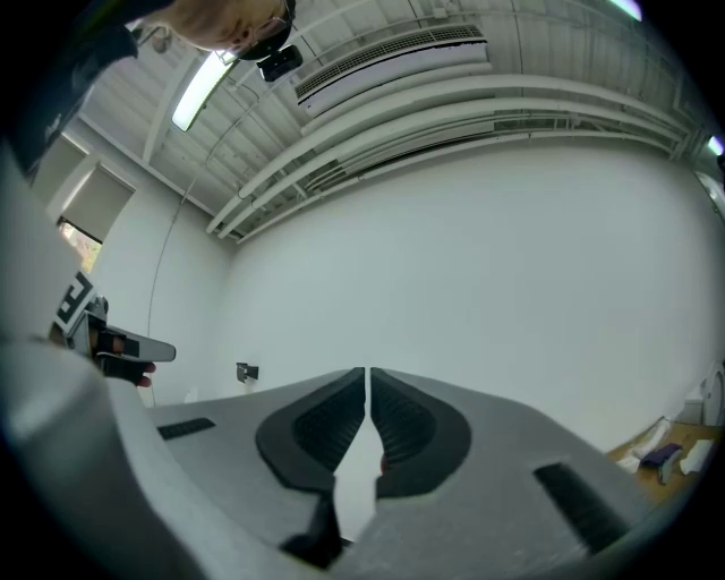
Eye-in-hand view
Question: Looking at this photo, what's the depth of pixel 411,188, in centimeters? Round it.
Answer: ~101 cm

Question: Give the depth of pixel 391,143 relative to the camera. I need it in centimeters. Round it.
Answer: ~97 cm

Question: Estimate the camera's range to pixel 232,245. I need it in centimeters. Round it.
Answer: ~197 cm

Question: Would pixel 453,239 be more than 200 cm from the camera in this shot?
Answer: no

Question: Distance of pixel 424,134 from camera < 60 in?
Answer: yes

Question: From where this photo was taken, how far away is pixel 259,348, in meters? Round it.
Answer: ~1.09 m

